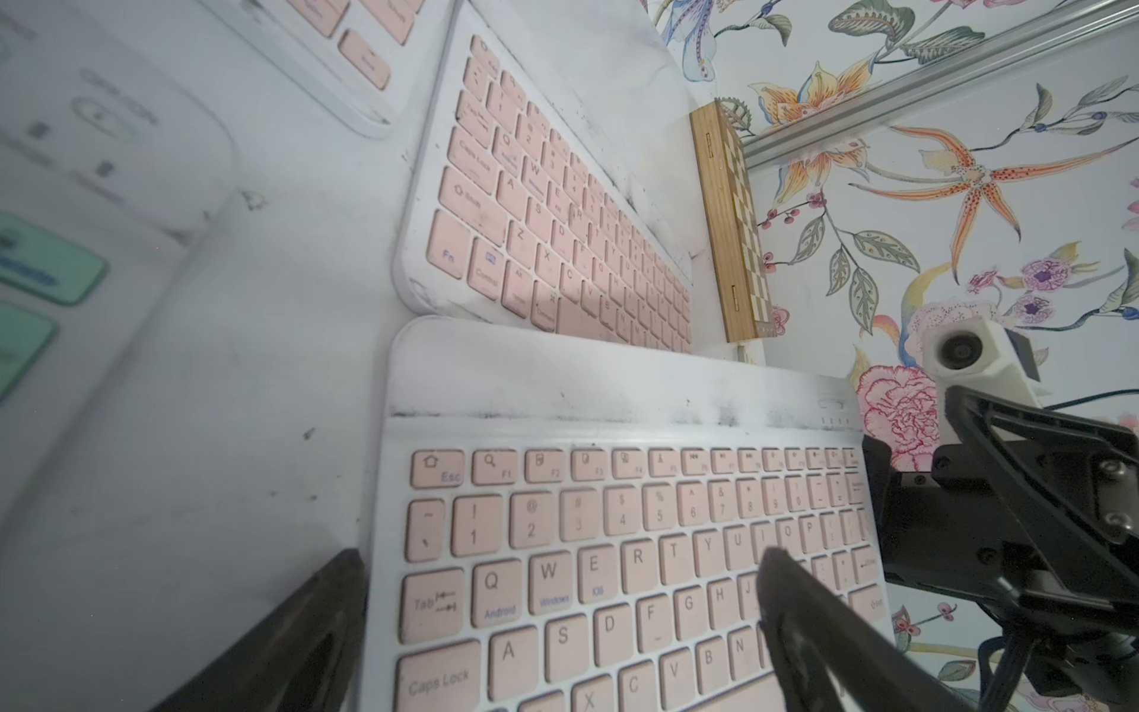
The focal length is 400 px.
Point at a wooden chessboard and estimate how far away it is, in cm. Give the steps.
Location: (733, 228)
Opposite edges: (713, 102), (751, 339)
Apparent size = √((751 - 713)² + (339 - 102)²) = 240 px
Real size ≈ 23.8 cm
Depth = focal length · real size / apparent size = 400 · 23.8 / 240 = 39.7 cm
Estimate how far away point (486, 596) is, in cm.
10.3
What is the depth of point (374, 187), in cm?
11.5
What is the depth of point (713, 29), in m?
0.465
